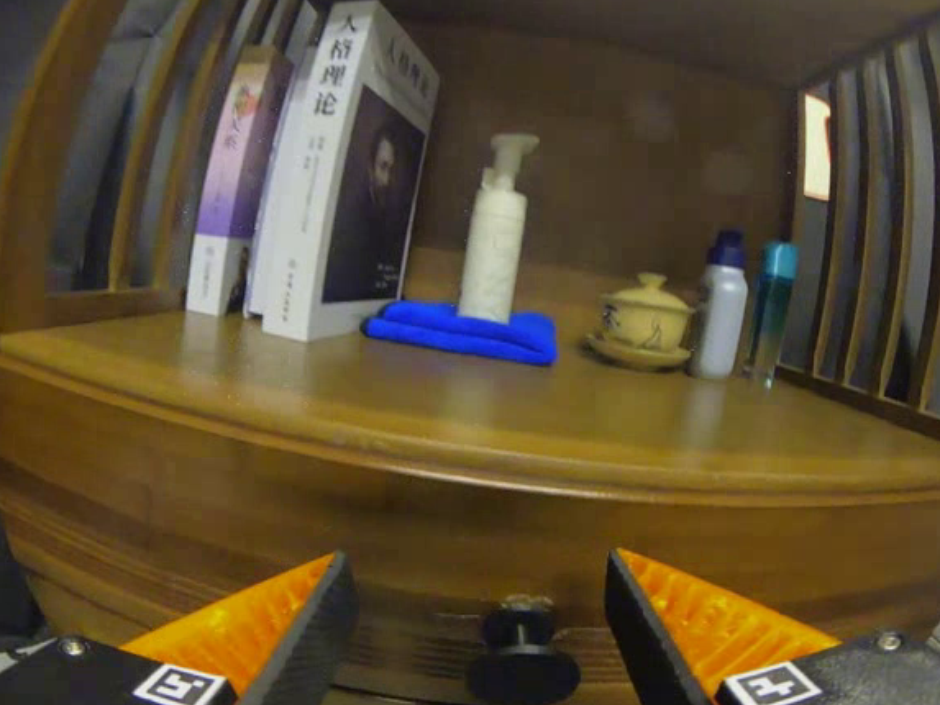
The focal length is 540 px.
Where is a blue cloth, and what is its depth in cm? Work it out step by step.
Position in the image: (465, 330)
Edge pixels: (376, 315), (556, 342)
Size in pixels = √((556 - 376)² + (342 - 315)²) = 182 px
Real size ≈ 13.0 cm
Distance = focal length · real size / size in pixels = 540 · 13.0 / 182 = 38.6 cm
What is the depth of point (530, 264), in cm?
52.0
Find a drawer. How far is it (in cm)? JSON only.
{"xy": [465, 543], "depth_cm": 17.4}
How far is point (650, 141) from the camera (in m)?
0.498
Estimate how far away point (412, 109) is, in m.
0.396
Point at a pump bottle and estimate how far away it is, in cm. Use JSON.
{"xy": [497, 230], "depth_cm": 41.0}
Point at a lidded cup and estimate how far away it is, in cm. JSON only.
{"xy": [643, 318], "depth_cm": 39.7}
